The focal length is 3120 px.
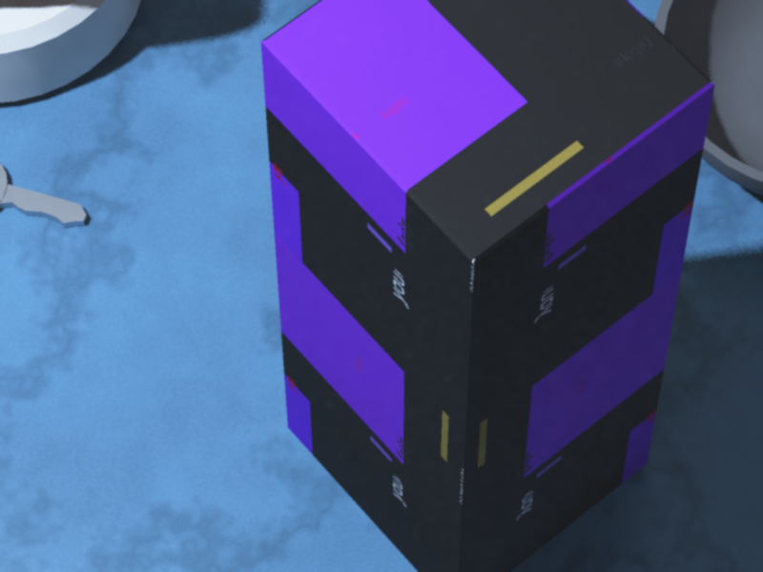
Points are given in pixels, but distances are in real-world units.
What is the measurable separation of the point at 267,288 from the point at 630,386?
13.5 cm

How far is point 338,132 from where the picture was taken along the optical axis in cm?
69.0

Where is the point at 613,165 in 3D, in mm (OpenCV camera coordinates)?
(51, -26, 684)

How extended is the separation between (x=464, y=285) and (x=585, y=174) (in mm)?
36

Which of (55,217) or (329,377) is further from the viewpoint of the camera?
(55,217)

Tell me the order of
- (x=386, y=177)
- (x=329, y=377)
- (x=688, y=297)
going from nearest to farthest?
(x=386, y=177), (x=329, y=377), (x=688, y=297)

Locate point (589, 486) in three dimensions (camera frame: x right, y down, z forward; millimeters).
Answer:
(57, 55, 850)

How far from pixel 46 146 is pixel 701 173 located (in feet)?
0.633

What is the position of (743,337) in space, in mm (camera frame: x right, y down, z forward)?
(103, 15, 891)

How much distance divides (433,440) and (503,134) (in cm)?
11.4

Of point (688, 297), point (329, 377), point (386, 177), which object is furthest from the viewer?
point (688, 297)

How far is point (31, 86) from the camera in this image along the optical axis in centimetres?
91.9

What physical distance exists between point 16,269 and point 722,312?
204 mm

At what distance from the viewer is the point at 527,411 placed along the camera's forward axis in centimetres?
76.7

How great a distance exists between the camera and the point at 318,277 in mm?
768

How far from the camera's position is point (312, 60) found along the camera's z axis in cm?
69.2

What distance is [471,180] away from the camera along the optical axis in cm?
67.8

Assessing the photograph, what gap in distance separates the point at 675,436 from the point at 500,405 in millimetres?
139

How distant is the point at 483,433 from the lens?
2.479 ft

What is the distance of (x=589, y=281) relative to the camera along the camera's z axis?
729 mm

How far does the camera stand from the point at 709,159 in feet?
2.910

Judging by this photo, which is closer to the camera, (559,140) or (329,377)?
(559,140)

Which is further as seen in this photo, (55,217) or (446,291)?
(55,217)
